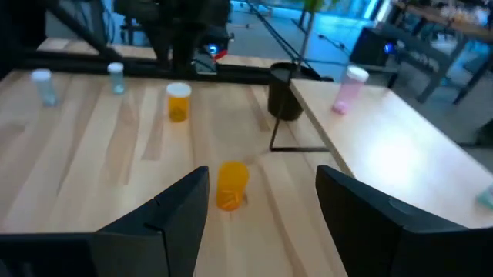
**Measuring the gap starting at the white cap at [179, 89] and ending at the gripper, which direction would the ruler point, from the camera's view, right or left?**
Right

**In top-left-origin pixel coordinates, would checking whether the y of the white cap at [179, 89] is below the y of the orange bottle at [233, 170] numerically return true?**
Yes

